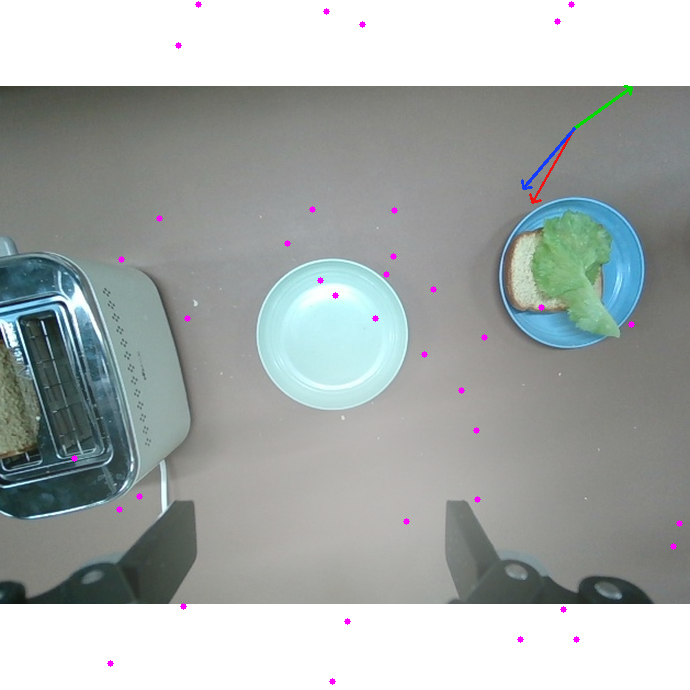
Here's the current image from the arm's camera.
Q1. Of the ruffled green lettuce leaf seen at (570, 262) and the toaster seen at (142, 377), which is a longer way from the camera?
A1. Probably the ruffled green lettuce leaf.

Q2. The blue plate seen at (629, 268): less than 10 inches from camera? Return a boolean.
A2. False

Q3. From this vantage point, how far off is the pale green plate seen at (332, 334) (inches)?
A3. 22.7 inches, roughly.

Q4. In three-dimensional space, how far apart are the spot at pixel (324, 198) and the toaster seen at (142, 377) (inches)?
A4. 12.4 inches

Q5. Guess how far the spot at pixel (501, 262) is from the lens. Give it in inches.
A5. 21.9 inches.

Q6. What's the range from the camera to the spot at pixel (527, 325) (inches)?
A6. The depth is 22.4 inches.

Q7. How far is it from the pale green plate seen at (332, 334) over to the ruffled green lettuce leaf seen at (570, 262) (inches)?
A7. roughly 12.4 inches

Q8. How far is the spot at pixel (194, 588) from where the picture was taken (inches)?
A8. Roughly 24.0 inches.

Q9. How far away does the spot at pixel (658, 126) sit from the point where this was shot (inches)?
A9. 22.2 inches, roughly.

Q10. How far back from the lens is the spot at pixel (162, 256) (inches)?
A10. Estimated at 22.2 inches.

